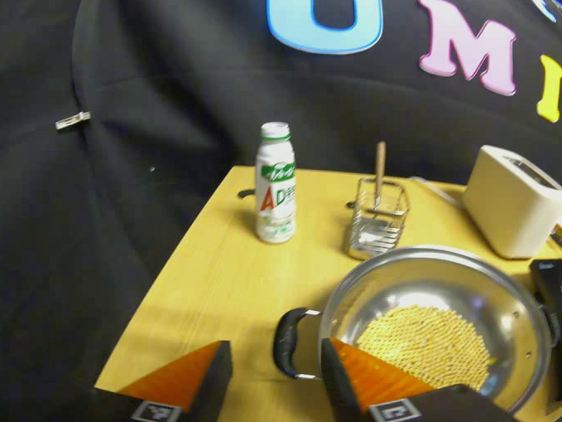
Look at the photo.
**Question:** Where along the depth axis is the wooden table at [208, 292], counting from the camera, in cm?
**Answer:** 31 cm, roughly.

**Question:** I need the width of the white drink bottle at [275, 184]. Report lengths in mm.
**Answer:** Somewhere near 53 mm.

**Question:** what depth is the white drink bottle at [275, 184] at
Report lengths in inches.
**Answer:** The camera is 13 in from the white drink bottle at [275, 184].

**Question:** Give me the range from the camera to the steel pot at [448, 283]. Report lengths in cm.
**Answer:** Approximately 28 cm.

